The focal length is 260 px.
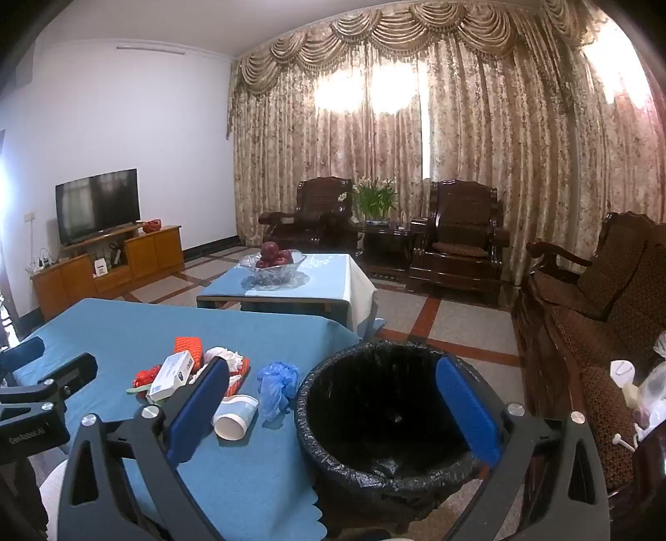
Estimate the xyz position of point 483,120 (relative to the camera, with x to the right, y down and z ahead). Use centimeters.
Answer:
(156.6, -171.2, 192.1)

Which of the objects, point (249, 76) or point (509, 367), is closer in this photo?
point (509, 367)

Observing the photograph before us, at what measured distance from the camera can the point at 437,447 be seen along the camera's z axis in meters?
0.436

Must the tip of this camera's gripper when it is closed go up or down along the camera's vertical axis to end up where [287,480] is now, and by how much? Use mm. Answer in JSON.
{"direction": "down", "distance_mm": 235}

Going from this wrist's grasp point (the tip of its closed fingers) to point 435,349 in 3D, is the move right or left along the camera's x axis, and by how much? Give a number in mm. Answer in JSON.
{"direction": "right", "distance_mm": 213}

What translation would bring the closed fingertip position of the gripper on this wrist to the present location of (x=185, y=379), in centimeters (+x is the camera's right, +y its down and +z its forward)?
(-26.5, 13.3, 25.1)

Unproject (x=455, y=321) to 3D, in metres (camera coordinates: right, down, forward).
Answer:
(0.853, 0.256, 1.636)

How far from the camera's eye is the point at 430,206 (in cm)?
241.8

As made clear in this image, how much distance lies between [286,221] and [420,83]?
2.345 metres

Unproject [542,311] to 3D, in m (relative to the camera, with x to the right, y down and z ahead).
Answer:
(1.064, 0.136, 0.979)

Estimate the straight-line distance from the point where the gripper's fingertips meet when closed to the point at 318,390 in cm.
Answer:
33.9

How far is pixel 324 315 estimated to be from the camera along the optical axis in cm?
85.9

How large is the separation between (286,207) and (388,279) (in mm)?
1926

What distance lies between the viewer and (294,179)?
330.4 cm

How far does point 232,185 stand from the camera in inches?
153.30

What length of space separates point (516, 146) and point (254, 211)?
3.747m

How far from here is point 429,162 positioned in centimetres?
239.8

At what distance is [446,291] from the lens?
212.0 centimetres

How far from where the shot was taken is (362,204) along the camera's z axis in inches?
92.16

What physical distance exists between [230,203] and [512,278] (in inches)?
167.56

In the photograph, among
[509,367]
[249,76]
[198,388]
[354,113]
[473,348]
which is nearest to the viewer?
[198,388]

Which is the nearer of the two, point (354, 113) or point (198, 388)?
point (198, 388)

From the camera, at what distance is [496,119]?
6.062 feet

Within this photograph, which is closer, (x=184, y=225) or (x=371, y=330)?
(x=371, y=330)

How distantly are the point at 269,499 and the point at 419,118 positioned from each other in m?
3.077

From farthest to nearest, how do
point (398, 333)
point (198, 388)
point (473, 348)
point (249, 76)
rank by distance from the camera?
point (249, 76), point (398, 333), point (473, 348), point (198, 388)

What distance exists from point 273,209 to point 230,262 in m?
1.046
